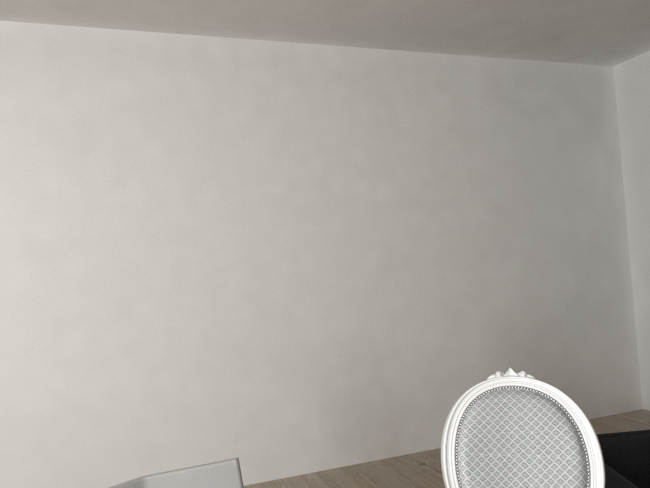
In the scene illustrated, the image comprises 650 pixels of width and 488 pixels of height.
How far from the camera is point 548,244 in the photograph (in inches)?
144

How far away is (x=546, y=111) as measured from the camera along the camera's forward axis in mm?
3721

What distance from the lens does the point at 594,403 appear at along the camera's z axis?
371 centimetres

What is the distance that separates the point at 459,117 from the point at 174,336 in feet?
7.00

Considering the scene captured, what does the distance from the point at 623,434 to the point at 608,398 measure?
2470mm

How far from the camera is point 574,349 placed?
3.68m

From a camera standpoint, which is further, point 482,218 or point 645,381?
point 645,381

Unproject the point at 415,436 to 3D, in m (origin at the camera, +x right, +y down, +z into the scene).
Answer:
(0.52, 1.12, 3.27)

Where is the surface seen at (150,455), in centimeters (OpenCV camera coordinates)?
(-87, 105, 278)

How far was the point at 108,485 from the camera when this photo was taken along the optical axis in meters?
2.72

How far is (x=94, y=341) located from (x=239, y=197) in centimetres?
102

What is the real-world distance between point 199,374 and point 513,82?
8.67 ft

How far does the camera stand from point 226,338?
2941mm

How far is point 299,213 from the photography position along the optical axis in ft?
10.2

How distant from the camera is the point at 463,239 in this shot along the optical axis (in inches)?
136

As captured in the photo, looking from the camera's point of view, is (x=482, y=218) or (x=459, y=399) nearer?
(x=459, y=399)

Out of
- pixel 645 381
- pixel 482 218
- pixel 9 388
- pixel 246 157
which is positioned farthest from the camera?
pixel 645 381

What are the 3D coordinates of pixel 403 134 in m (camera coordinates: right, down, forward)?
(0.47, -0.65, 3.36)

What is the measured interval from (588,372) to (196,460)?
2.55m

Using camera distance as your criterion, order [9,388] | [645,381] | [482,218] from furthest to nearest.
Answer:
[645,381], [482,218], [9,388]

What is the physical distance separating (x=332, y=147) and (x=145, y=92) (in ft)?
3.40

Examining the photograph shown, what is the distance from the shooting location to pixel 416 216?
3.35 metres

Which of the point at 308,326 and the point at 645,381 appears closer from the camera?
the point at 308,326
